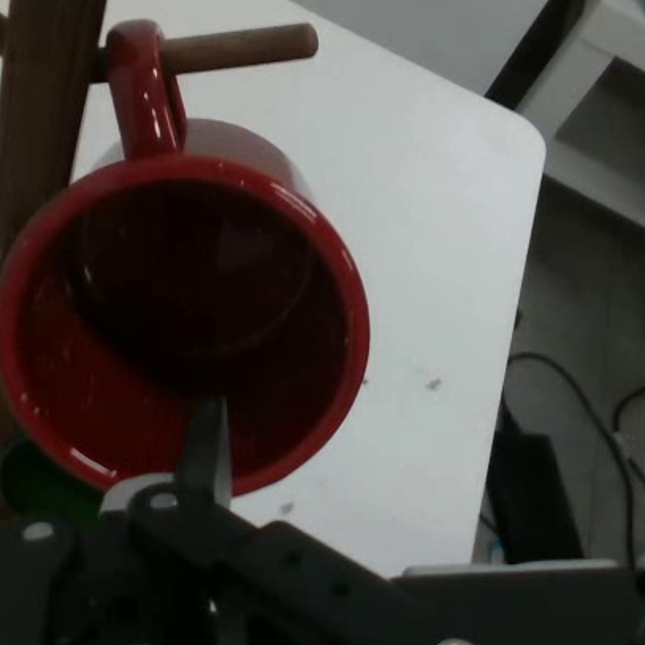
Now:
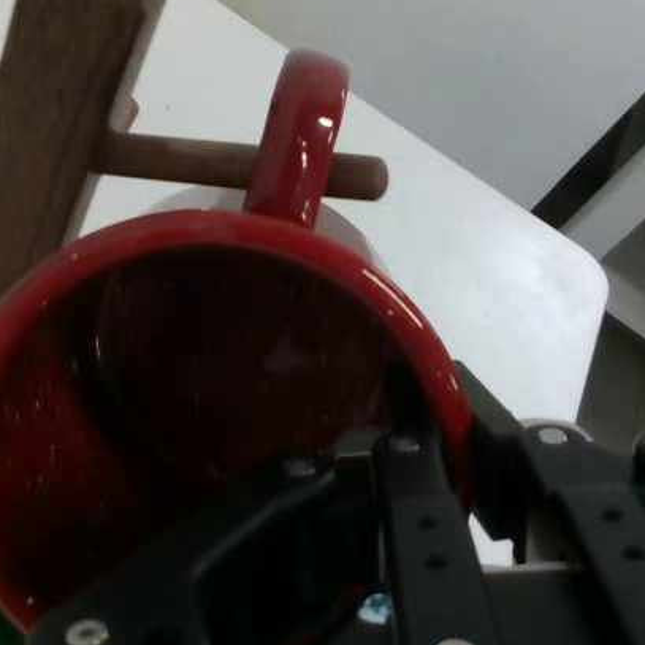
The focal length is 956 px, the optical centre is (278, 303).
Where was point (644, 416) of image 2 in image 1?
[617, 281]
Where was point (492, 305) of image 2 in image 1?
[440, 180]
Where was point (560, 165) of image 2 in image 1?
[502, 48]
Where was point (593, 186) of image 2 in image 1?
[541, 65]
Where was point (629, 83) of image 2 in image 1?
out of view
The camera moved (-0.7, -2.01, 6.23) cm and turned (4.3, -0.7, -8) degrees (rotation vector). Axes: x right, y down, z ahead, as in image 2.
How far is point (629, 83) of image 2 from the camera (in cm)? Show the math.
Same point in image 1: out of view, so can't triangulate
Depth ~ 102.7 cm
